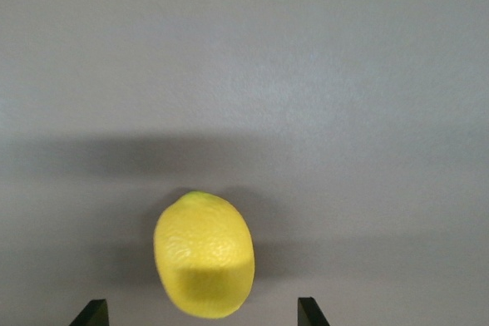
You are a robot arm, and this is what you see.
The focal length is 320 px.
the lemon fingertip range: 4 centimetres
